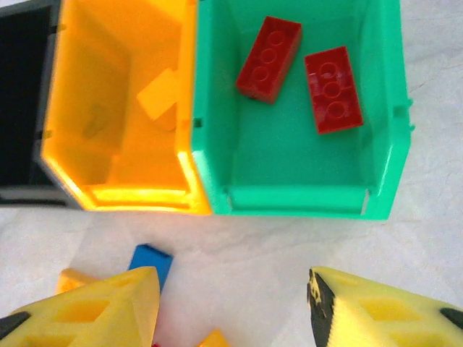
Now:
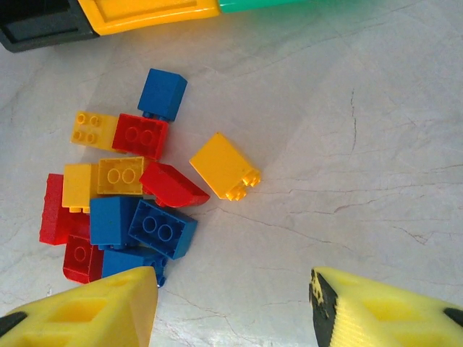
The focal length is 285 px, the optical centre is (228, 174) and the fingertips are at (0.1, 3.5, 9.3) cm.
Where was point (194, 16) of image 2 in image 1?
[184, 213]
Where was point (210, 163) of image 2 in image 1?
out of view
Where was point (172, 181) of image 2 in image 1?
out of view
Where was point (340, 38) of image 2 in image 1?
[323, 243]
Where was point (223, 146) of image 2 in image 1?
out of view
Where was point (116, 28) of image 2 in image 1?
[105, 210]
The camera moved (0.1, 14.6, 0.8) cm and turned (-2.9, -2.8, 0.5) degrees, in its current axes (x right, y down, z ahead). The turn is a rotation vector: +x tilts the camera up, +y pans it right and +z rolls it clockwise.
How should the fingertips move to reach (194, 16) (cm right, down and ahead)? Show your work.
Same point in image 1: (184, 213)
Lens distortion: small
Without the rotation = (184, 213) rotated by (2.9, 2.8, -0.5) degrees = (199, 199)
Shift in y = 199 - 16 = 183 px
Pixels from centre = 199 - 174 = 25 px
Depth = (focal length * move down - pixels from centre * move ahead) / shift = (285 * 14.6 - 25 * 0.8) / 183 = (4161 - 20) / 183 = 4141 / 183 = 22.6 cm
Right of the camera = (x - centre x) * depth / focal length = (194 - 228) * 22.6 / 285 = -2.7 cm
Down from the camera = (y - centre y) * depth / focal length = (16 - 174) * 22.6 / 285 = -12.5 cm
From the fingertips = (right, down, depth) - fingertips = (-2.7, -12.5, 22.6) - (0.1, 3.5, 9.3) = (-2.8, -16.0, 13.3) cm
Would the fingertips close on that exact spot? no
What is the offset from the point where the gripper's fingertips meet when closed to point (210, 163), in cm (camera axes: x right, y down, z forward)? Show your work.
Same point in image 1: out of view, so can't triangulate
Estimated depth: about 20.6 cm
Right of the camera = (x - centre x) * depth / focal length = (210 - 228) * 20.6 / 285 = -1.3 cm
Down from the camera = (y - centre y) * depth / focal length = (163 - 174) * 20.6 / 285 = -0.8 cm
From the fingertips = (right, down, depth) - fingertips = (-1.3, -0.8, 20.6) - (0.1, 3.5, 9.3) = (-1.4, -4.3, 11.3) cm
Would the fingertips close on that exact spot? no
